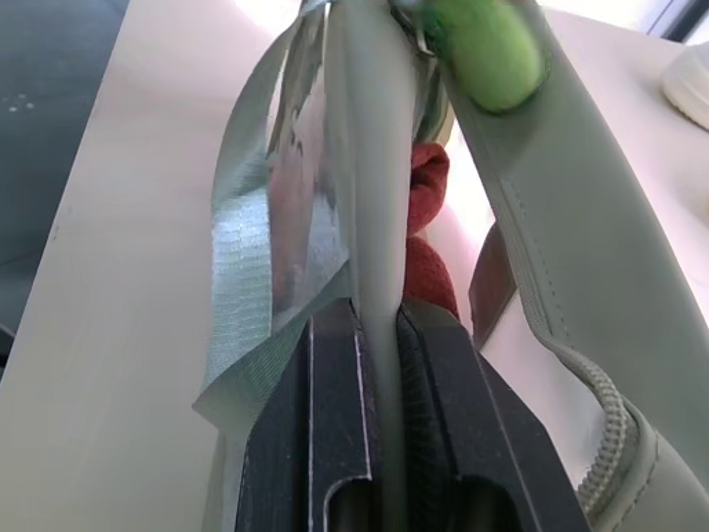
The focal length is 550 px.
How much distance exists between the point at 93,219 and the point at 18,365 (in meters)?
0.085

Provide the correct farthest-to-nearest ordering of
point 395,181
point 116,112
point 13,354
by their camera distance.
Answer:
point 116,112 > point 13,354 > point 395,181

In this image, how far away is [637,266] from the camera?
0.108 m

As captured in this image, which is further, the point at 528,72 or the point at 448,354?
the point at 528,72

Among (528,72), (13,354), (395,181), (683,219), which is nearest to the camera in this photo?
(395,181)

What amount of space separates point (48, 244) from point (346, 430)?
230 mm

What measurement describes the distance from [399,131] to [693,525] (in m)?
0.075

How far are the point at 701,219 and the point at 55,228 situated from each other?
49.1 centimetres

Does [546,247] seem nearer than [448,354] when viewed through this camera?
No

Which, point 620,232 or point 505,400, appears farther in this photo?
point 620,232

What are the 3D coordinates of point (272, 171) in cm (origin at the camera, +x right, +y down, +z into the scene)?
(-2.7, -3.1, 18.2)

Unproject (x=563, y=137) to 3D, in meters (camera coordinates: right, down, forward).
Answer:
(0.047, -0.029, 0.127)

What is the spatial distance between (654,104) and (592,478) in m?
0.647

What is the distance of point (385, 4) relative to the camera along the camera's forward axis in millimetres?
122

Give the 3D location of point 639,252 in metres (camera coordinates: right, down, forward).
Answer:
(0.055, -0.002, 0.109)

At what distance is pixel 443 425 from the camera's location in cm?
6.2

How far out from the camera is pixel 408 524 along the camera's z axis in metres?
0.068

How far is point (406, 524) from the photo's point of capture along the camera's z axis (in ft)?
0.225

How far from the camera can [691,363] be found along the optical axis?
9.5 cm

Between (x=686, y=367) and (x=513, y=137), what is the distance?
61mm

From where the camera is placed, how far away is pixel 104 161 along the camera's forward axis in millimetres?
287

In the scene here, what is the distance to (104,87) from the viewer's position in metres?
0.328

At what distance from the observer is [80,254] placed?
24.4 cm
